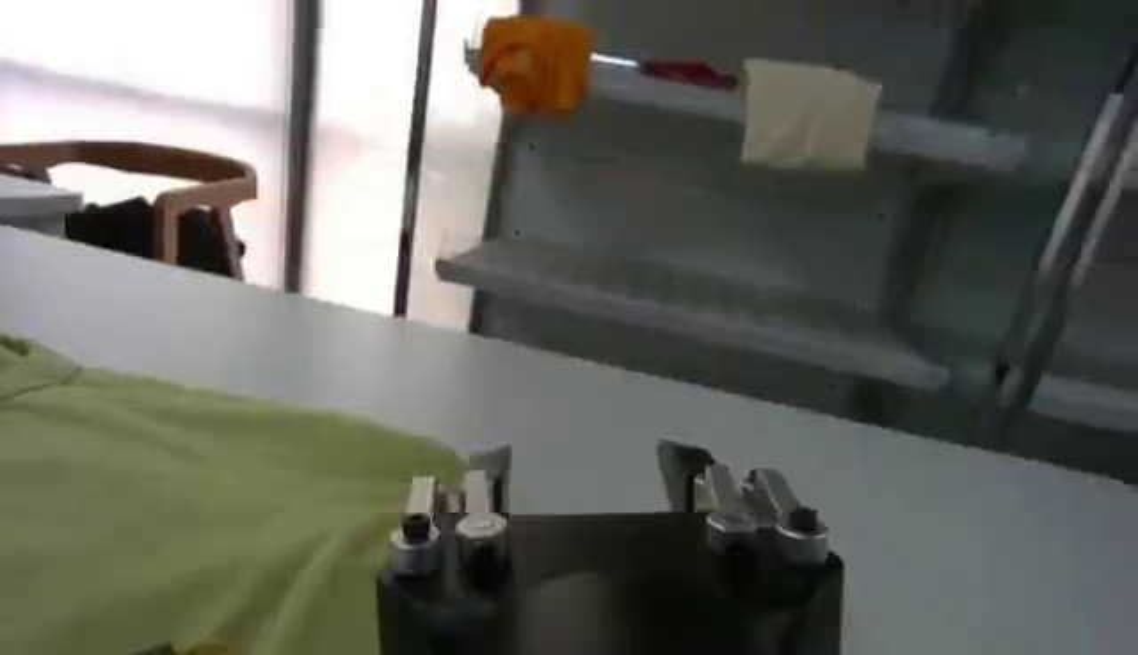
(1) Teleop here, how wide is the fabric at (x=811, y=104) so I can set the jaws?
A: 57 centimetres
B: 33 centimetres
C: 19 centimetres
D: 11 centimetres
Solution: C
